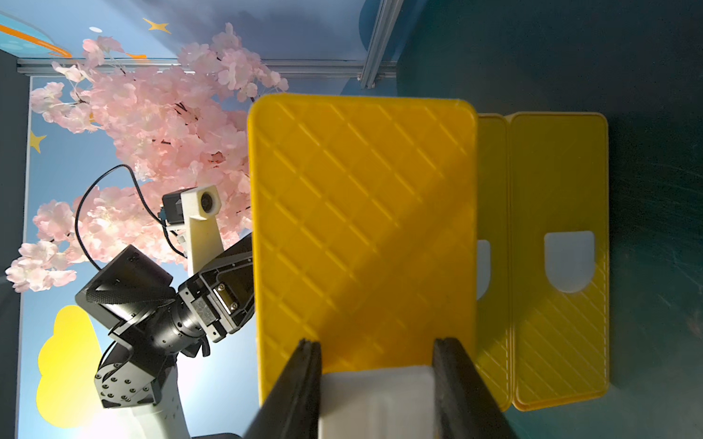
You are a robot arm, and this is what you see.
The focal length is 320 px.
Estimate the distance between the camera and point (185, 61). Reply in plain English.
The estimated depth of point (185, 61) from the camera is 22.0 inches.

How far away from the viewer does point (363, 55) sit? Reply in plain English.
As far as I can tell, point (363, 55) is 31.7 inches from the camera.

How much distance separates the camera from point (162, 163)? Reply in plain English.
The range from the camera to point (162, 163) is 19.2 inches.

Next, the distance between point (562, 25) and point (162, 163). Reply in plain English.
The direct distance between point (562, 25) and point (162, 163) works out to 20.7 inches.

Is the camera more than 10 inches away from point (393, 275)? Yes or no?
No

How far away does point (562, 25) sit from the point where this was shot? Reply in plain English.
The distance from the camera to point (562, 25) is 9.2 inches.

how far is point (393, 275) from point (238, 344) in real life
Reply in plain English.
The Euclidean distance from point (238, 344) to point (393, 275) measures 33.7 inches.

